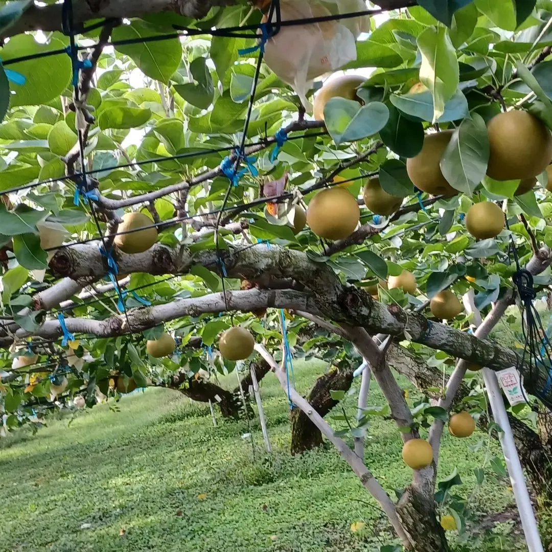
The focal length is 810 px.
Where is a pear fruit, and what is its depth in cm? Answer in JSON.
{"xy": [430, 165], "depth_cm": 122.8}
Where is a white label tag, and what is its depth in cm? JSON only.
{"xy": [511, 385], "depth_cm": 211.1}
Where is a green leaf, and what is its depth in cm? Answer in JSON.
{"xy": [439, 67], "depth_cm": 112.7}
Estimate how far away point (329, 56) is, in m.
1.17
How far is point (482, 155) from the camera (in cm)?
118.8
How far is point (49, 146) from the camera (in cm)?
135.6
